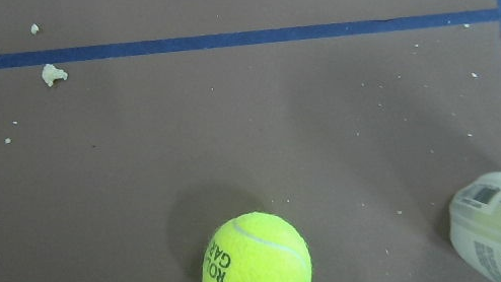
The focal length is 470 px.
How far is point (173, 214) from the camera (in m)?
0.327
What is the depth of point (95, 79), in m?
0.327
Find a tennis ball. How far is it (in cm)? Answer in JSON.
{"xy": [257, 267], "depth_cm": 26.7}
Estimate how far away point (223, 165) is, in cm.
33.2
